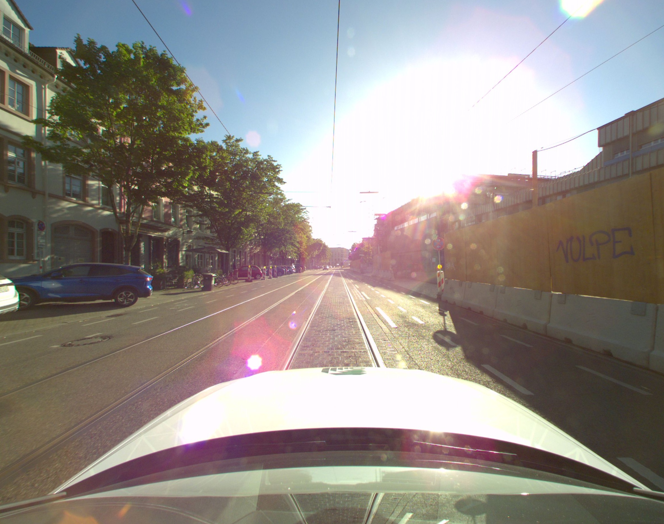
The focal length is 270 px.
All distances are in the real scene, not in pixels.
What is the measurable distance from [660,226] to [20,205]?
68.6 ft

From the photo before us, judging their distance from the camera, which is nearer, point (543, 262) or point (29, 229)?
point (543, 262)

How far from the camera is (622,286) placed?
4411 millimetres

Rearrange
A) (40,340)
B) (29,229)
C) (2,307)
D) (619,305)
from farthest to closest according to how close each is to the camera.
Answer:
(29,229)
(2,307)
(40,340)
(619,305)

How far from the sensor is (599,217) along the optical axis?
476cm

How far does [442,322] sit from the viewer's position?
7.28 m

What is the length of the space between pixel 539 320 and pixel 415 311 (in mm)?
3451

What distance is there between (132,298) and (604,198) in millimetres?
14400

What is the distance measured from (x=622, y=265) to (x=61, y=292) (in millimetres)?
15211

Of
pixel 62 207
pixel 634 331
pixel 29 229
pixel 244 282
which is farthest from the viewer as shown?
pixel 244 282

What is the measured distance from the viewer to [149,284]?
36.8 ft

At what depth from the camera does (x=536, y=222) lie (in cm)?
633

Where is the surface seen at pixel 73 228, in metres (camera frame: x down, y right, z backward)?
(-1.83, -14.21, -15.16)

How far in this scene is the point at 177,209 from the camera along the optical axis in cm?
2448

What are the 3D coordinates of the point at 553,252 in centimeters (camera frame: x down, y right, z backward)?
(-21, 501, -587)

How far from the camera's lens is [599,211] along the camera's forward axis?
187 inches

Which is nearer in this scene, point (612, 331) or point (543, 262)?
point (612, 331)

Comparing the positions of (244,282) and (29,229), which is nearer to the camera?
(29,229)

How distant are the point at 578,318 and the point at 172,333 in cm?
849

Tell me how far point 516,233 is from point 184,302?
489 inches

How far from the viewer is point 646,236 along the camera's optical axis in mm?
4027

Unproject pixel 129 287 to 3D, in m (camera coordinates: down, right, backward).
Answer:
(0.99, -7.93, -10.71)

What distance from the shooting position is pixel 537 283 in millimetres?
6403
